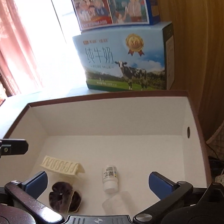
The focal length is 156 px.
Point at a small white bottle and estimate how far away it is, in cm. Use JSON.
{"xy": [110, 177], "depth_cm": 26.9}
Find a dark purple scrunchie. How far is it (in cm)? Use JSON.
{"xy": [65, 198], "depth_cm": 24.7}
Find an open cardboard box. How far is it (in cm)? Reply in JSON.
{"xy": [140, 116], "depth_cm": 29.6}
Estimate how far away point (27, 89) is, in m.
1.646
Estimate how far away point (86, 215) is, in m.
0.255
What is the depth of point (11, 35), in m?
1.144
